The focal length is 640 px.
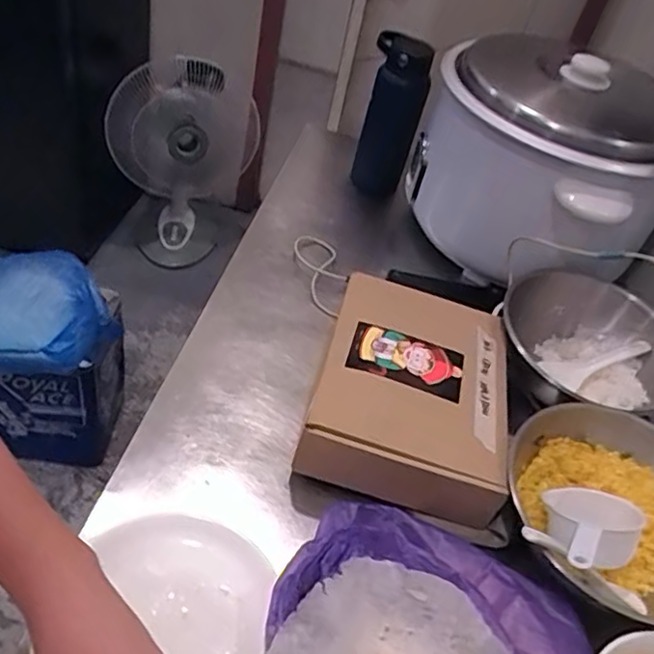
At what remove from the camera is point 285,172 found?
136.8 cm

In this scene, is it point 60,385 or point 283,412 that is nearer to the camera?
point 283,412

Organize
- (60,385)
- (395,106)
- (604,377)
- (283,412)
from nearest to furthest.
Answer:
(283,412) < (604,377) < (395,106) < (60,385)

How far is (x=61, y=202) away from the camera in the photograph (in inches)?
74.93

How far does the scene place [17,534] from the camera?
380 millimetres

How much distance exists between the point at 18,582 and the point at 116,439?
1196 mm

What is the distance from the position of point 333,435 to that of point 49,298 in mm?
814

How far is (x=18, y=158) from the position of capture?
73.39 inches

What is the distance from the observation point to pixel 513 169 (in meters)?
0.846

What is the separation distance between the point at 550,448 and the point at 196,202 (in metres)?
1.618

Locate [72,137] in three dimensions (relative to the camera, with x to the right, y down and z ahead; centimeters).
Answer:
(-70.3, -52.4, 176.4)

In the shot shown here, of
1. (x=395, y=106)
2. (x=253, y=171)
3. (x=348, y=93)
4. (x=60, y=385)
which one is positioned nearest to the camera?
(x=395, y=106)

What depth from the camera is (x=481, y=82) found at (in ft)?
2.663

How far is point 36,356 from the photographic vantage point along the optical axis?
45.51 inches

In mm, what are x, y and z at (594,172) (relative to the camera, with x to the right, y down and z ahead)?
(322, -186, 768)

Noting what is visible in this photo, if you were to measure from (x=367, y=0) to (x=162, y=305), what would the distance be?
3.382 ft

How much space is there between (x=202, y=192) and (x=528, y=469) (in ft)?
5.293

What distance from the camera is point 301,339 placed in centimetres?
80.4

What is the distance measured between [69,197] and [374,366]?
1.515 meters

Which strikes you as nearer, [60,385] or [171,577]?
[171,577]

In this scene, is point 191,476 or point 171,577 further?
point 191,476

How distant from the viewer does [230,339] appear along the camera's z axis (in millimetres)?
784

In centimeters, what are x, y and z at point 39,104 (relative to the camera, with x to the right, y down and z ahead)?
(-78.2, -60.4, 173.3)
